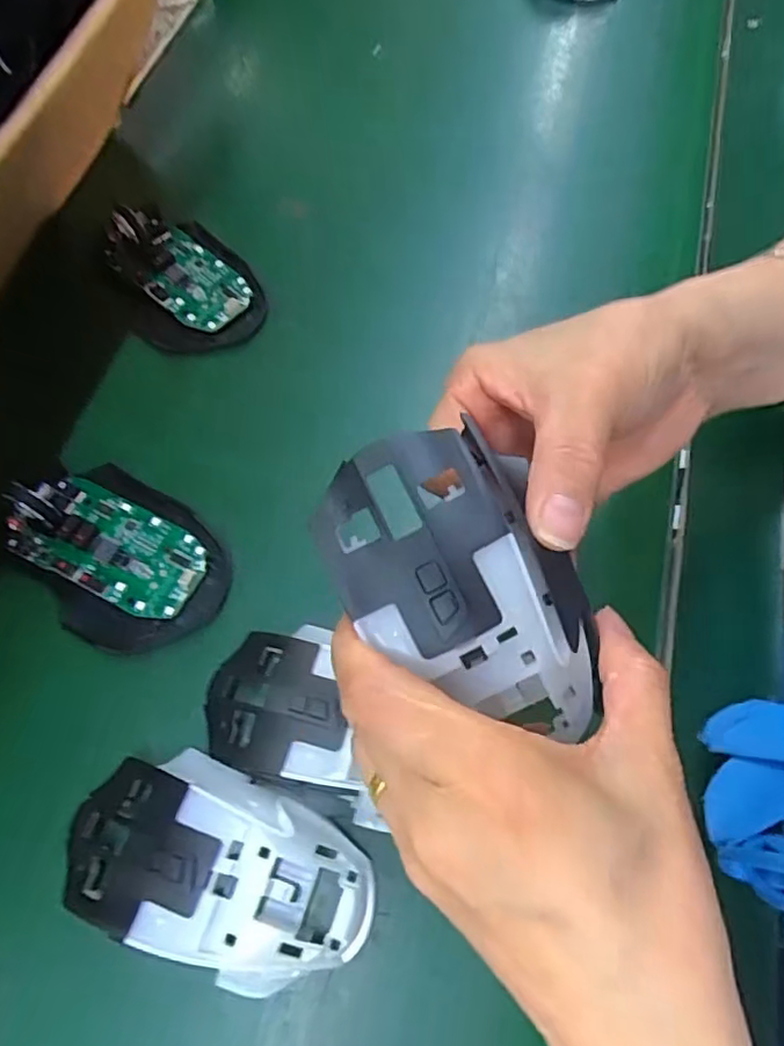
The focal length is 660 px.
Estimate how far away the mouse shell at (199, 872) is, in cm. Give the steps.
Endpoints: (81, 804), (363, 947)
Real size ≈ 11.8 cm
Size in the image = sqrt((363 - 81)^2 + (947 - 804)^2) = 316 px
Depth = focal length * real size / size in the image = 660 * 11.8 / 316 = 24.6 cm
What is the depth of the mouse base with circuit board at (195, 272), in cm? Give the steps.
Endpoints: (116, 280), (258, 281)
Real size ≈ 8.1 cm
Size in the image = sqrt((258 - 116)^2 + (281 - 280)^2) = 142 px
Depth = focal length * real size / size in the image = 660 * 8.1 / 142 = 37.6 cm
